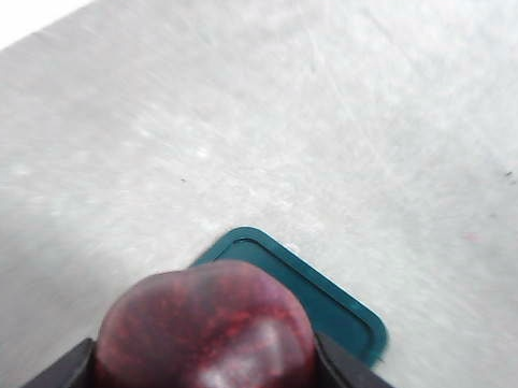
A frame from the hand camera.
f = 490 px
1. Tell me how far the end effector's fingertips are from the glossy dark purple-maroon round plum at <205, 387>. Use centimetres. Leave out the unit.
2.6
